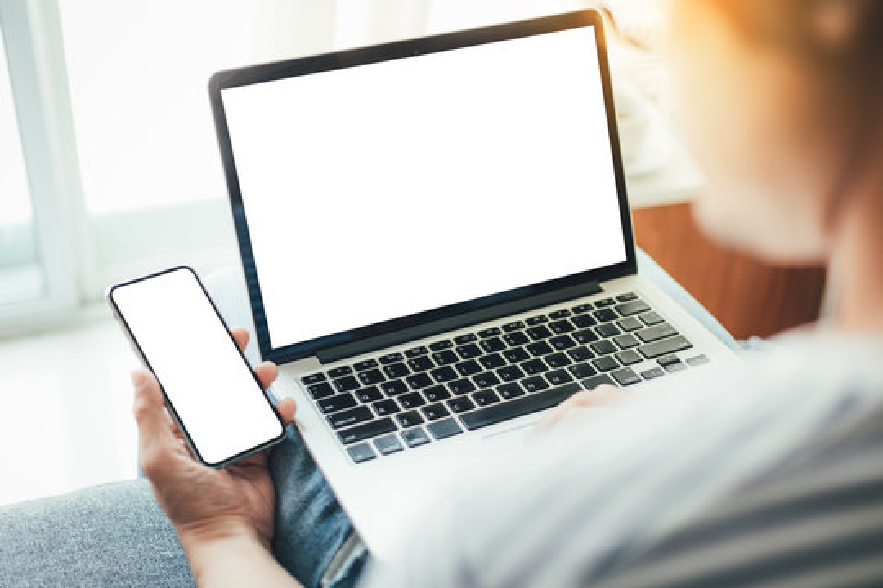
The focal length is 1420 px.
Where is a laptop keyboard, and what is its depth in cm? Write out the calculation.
Pixel: (494, 374)
Edges: (324, 414), (677, 332)
Span in pixels = √((677 - 324)² + (414 - 332)²) = 362 px
True span ≈ 25.9 cm
Depth = focal length × true span / span in pixels = 1420 × 25.9 / 362 = 101.6 cm
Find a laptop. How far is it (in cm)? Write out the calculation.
Pixel: (440, 250)
Edges: (391, 554), (425, 40)
Span in pixels = √((425 - 391)² + (554 - 40)²) = 515 px
True span ≈ 37.3 cm
Depth = focal length × true span / span in pixels = 1420 × 37.3 / 515 = 102.8 cm
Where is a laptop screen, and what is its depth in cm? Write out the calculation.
Pixel: (424, 180)
Edges: (247, 222), (610, 138)
Span in pixels = √((610 - 247)² + (222 - 138)²) = 373 px
True span ≈ 27.1 cm
Depth = focal length × true span / span in pixels = 1420 × 27.1 / 373 = 103.2 cm
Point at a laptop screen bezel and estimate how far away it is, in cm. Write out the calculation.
Pixel: (389, 56)
Edges: (236, 229), (612, 108)
Span in pixels = √((612 - 236)² + (229 - 108)²) = 395 px
True span ≈ 28.1 cm
Depth = focal length × true span / span in pixels = 1420 × 28.1 / 395 = 101.0 cm
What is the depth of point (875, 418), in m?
0.612
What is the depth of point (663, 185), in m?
1.314
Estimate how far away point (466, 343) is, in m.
1.037
